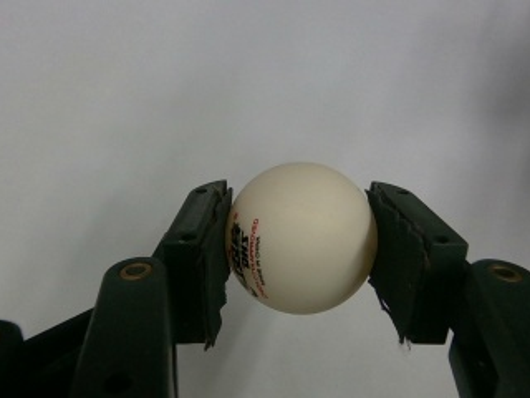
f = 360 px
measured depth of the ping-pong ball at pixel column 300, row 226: 7.2 centimetres
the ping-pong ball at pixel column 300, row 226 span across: 3.3 centimetres
